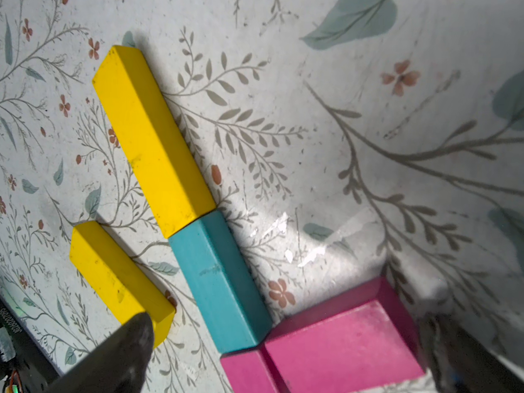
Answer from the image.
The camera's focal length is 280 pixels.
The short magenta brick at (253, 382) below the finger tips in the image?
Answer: yes
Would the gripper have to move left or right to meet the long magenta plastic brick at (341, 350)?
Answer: right
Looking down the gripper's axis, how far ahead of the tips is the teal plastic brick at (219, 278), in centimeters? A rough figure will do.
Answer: 3 cm
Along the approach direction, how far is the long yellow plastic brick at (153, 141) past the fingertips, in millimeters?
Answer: 63 mm
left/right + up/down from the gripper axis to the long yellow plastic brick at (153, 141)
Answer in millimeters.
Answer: left by 70 mm, up by 39 mm
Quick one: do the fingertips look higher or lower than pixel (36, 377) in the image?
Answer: higher
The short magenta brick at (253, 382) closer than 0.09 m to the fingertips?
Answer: yes
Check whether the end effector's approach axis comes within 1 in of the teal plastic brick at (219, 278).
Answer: no
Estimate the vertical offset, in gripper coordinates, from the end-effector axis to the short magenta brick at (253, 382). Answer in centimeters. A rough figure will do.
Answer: down by 5 cm
